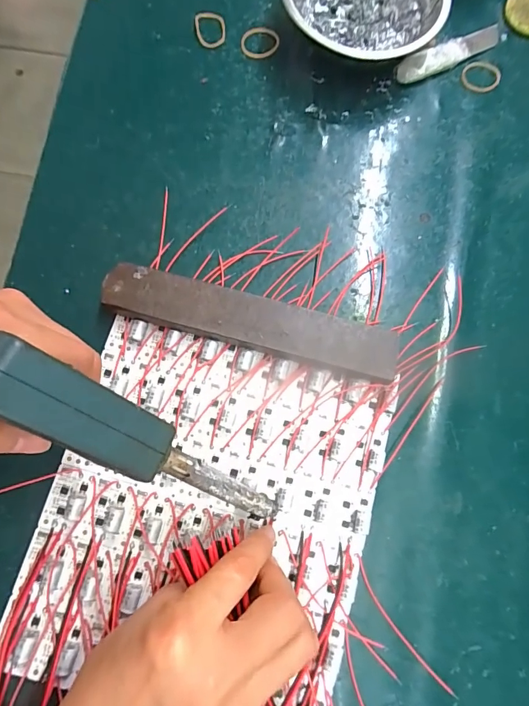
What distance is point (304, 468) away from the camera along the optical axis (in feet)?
0.887

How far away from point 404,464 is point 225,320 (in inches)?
6.06

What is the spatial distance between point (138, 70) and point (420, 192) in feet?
0.824

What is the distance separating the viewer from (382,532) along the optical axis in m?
0.266

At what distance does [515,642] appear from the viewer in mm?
256

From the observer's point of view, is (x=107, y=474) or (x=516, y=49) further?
(x=516, y=49)

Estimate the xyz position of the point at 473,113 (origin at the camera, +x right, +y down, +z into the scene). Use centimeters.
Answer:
(16.7, -19.2, 32.6)

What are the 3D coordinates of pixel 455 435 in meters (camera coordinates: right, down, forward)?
(0.130, 0.056, 0.277)

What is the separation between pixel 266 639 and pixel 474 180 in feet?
1.107

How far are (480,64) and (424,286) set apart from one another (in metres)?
0.201

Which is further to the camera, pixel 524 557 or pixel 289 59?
pixel 289 59

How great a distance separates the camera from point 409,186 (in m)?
0.314

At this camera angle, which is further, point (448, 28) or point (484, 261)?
point (448, 28)

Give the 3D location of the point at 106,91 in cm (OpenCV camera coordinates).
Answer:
(-12.8, -21.3, 33.1)

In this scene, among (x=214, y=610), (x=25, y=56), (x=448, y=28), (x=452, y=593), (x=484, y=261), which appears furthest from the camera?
(x=25, y=56)

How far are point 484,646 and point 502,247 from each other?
270mm

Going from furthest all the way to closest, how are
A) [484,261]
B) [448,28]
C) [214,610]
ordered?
[448,28] → [484,261] → [214,610]

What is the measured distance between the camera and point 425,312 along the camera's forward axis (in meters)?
0.293

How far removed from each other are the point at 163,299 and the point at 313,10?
26.8cm

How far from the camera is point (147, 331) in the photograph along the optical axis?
28.3 centimetres

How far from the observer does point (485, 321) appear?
0.960 feet

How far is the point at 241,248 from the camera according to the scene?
303 mm

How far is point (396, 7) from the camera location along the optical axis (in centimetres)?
32.9
